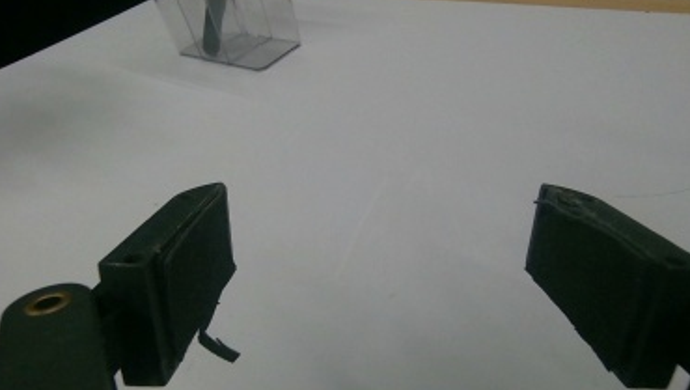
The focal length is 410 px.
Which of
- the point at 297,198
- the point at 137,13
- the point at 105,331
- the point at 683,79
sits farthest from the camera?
the point at 137,13

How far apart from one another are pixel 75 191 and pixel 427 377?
25.0 centimetres

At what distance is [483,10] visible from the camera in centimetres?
37.7

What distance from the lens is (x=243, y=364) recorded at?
163 millimetres

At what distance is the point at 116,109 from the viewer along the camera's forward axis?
0.343 metres

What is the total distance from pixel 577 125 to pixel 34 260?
319mm

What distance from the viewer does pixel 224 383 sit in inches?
6.23

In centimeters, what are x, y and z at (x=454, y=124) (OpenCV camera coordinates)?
(6.9, -4.5, 25.6)

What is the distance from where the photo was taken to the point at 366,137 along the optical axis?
261 millimetres

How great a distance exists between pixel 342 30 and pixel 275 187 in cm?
22.1

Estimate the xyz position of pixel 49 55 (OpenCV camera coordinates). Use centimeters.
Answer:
(-33.5, -15.9, 46.0)

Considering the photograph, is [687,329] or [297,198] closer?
[687,329]

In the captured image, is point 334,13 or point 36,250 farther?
point 334,13

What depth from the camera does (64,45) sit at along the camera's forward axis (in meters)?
0.474

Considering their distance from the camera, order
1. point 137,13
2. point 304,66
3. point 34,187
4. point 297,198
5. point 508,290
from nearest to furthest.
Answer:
point 508,290 < point 297,198 < point 34,187 < point 304,66 < point 137,13

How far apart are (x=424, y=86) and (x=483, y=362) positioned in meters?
0.203

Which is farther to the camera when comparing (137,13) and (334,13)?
(137,13)

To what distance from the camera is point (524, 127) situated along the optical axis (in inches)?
9.54

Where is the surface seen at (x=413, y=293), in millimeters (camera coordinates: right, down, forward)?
(29, 42, 174)

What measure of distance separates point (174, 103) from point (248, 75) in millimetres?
66

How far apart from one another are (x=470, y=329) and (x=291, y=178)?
133mm

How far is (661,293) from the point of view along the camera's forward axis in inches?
2.51

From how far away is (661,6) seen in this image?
36.5 cm
